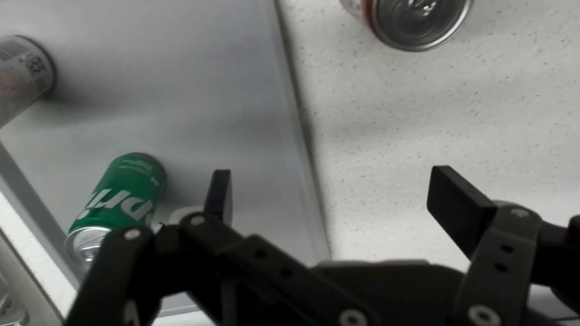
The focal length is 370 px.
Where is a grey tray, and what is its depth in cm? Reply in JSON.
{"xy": [156, 32], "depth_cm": 30.3}
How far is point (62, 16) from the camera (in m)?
0.30
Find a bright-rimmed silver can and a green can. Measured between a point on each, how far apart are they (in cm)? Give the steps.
Bright-rimmed silver can: at (409, 0), depth ≈ 18.8 cm
Green can: at (120, 207), depth ≈ 29.8 cm
Difference across the image ≈ 22.6 cm
Depth difference = 29.8 - 18.8 = 11.0 cm
Distance = √(difference across the image² + depth difference²) = √(22.6² + 11.0²) = 25.1 cm
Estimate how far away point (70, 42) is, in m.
0.31
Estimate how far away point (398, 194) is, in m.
0.39
